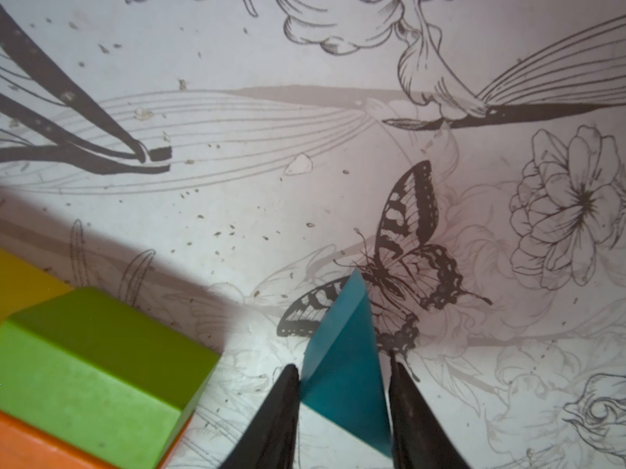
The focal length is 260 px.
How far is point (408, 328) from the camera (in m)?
0.12
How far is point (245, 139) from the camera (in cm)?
10.6
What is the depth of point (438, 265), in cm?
11.4
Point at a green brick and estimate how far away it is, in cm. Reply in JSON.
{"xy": [100, 376], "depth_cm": 8.4}
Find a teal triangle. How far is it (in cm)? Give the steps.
Location: (340, 385)
Edge pixels: (302, 374), (379, 362)
Apparent span = √((379 - 302)² + (374 - 362)²) = 78 px
Actual span ≈ 2.7 cm
Distance = focal length · actual span / apparent span = 260 · 2.7 / 78 = 9.0 cm
